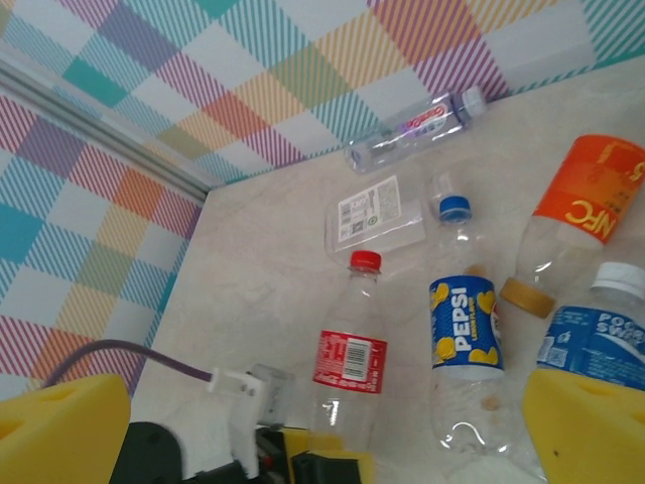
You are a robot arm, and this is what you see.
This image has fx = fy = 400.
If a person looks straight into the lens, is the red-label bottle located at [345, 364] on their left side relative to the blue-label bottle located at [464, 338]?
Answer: no
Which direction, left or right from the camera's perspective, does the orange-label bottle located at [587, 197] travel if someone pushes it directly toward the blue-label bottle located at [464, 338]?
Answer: left
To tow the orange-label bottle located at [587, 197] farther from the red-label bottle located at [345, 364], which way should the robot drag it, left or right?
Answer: right
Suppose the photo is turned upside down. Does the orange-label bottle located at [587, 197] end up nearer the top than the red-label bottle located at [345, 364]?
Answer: no
